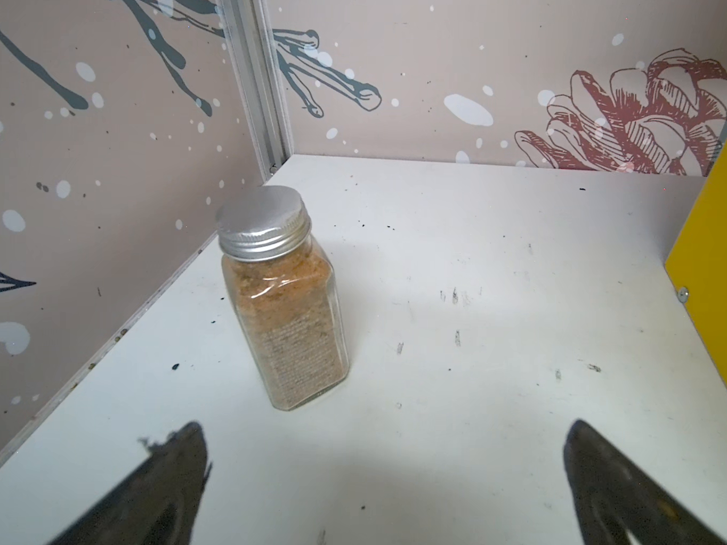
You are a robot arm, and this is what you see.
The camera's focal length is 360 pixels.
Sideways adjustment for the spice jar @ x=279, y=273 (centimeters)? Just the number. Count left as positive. 4.6
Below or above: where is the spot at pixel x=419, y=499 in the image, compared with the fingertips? below
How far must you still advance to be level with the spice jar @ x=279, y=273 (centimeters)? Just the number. 8.1
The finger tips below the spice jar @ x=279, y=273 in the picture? yes
